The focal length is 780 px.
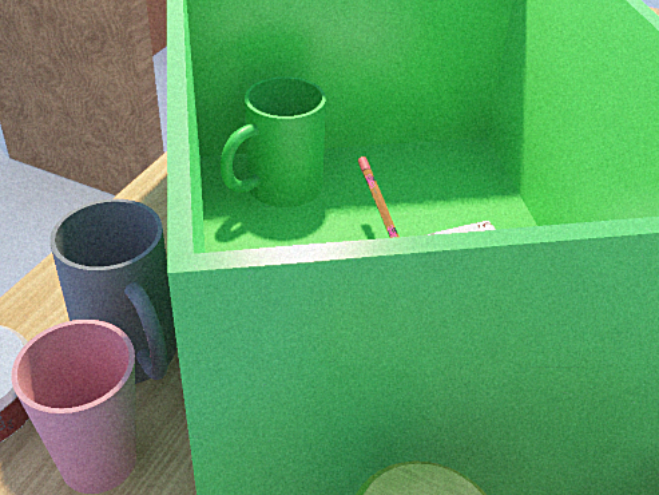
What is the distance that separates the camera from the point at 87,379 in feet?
1.55

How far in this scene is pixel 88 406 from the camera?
40.7 cm

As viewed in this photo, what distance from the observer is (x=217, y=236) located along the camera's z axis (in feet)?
2.12

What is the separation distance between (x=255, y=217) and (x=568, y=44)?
28.3 cm

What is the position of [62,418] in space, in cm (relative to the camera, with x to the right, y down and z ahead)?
(-13.9, 8.8, 40.6)

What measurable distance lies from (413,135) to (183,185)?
44.6 centimetres

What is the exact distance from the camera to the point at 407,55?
69.4cm

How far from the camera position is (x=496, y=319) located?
346 millimetres

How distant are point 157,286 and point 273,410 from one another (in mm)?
164

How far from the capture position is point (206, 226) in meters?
0.65

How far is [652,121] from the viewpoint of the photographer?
1.588ft

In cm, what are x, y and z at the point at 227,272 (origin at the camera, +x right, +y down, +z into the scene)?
(-3.9, 1.0, 30.2)

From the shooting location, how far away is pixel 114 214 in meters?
0.52

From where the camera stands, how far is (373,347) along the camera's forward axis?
1.132 ft

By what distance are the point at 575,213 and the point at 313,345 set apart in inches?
13.02

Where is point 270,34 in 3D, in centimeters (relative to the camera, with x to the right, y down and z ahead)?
(-5.0, -18.2, 65.9)
